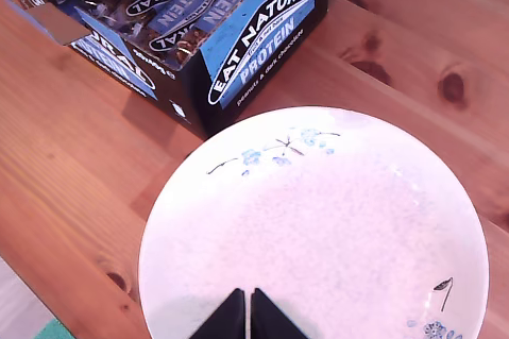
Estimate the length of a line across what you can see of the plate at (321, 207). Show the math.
Real size ≈ 19.2 cm
Opposite edges: (151, 214), (488, 278)
Apparent size = √((488 - 151)² + (278 - 214)²) = 343 px
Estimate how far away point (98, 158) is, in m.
0.365
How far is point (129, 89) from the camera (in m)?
0.384
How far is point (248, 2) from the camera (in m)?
0.283
